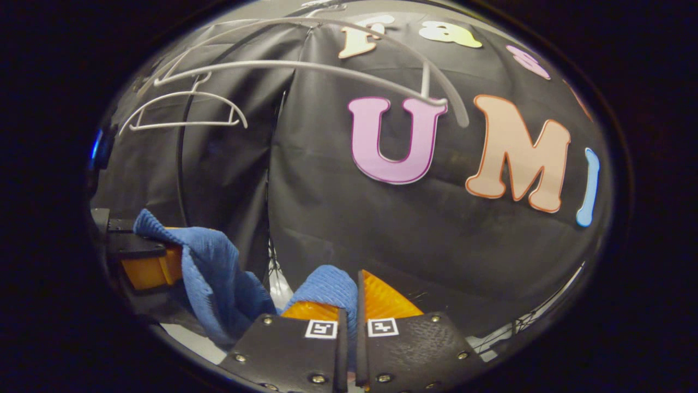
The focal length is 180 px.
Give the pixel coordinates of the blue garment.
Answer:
(218,278)

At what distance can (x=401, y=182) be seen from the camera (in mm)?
498

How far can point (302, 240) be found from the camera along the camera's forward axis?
71.3cm

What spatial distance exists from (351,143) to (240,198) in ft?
1.668

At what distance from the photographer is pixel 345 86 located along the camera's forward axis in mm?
504

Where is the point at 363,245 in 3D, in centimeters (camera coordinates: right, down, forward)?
(4.9, 17.6, 59.0)

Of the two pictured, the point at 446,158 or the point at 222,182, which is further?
the point at 222,182

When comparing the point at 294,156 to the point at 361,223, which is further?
the point at 294,156

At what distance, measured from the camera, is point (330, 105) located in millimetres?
557

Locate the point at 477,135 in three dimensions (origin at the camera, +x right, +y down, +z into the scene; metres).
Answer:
(0.333, -0.194, 0.332)

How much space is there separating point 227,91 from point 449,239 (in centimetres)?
91.7

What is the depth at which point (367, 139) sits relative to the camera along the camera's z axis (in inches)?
20.59

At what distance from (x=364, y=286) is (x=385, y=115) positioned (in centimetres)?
51.9

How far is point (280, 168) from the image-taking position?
70.5cm

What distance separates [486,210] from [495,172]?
4.89 inches

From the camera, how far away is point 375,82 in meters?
0.116

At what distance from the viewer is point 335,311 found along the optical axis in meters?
0.083

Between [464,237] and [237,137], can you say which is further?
[237,137]
